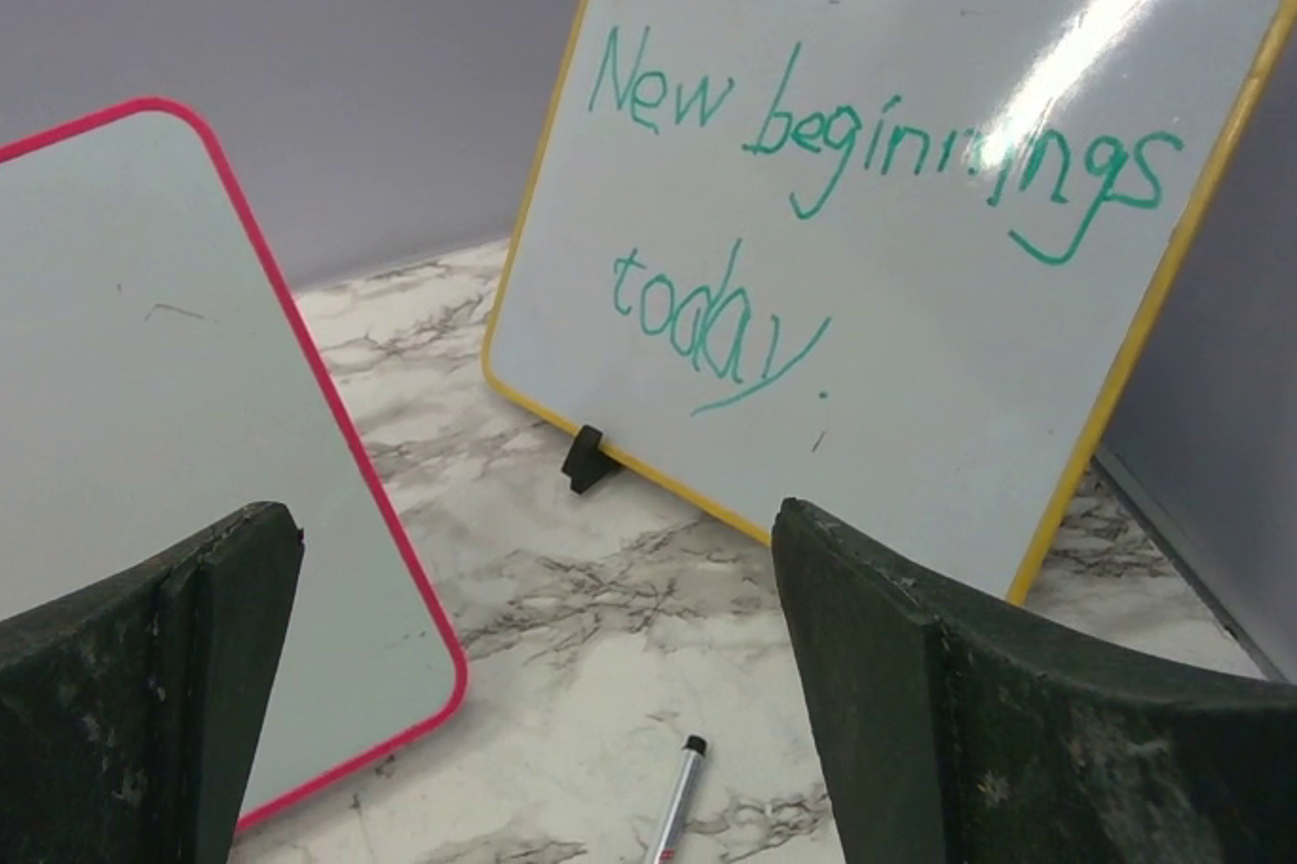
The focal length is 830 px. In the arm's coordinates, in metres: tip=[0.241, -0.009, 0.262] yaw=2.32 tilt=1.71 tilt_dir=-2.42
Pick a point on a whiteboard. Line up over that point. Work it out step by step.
Whiteboard: pixel (883, 150)
Where the gripper would land: below the image
Error right in the image ≈ 0.138 m
Error up in the image ≈ 0.254 m
Image right, in the arm's axes = (cos(yaw), sin(yaw)) = (cos(2.32), sin(2.32)) = (-0.681, 0.732)
Image up, in the arm's axes = (-sin(yaw), cos(yaw)) = (-0.732, -0.681)
Move = error right × image right + error up × image up = 0.138 × (-0.681, 0.732) + 0.254 × (-0.732, -0.681) = (-0.280, -0.072) m
Goal = tip + move = (0.241, -0.009) + (-0.280, -0.072) = (-0.039, -0.081) m
Distance to move = √((-0.280)² + (-0.072)²) = 0.289 m
Lined up before moving (within 0.02 m)? 0.289 ≥ 0.02, so no
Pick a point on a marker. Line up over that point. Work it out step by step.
Marker: pixel (694, 754)
Where the gripper would land: below the image
Error right in the image ≈ 0.013 m
Error up in the image ≈ 0.070 m
Image right, in the arm's axes = (cos(yaw), sin(yaw)) = (cos(2.32), sin(2.32)) = (-0.681, 0.732)
Image up, in the arm's axes = (-sin(yaw), cos(yaw)) = (-0.732, -0.681)
Move = error right × image right + error up × image up = 0.013 × (-0.681, 0.732) + 0.070 × (-0.732, -0.681) = (-0.060, -0.038) m
Goal = tip + move = (0.241, -0.009) + (-0.060, -0.038) = (0.181, -0.047) m
Distance to move = √((-0.060)² + (-0.038)²) = 0.071 m
Lined up before moving (within 0.02 m)? 0.071 ≥ 0.02, so no
